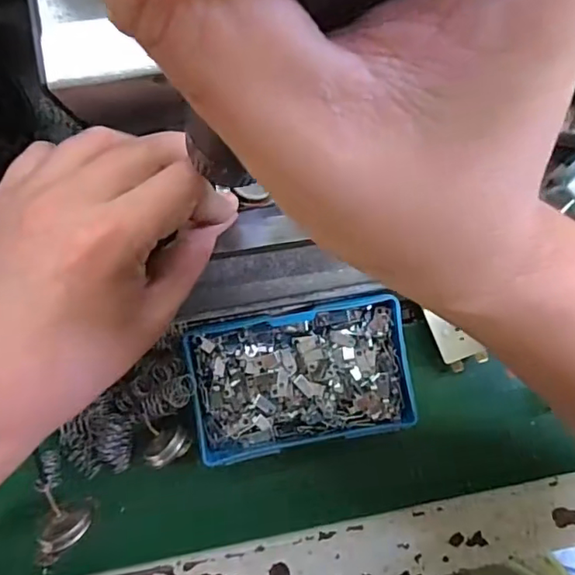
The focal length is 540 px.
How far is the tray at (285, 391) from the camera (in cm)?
29.5
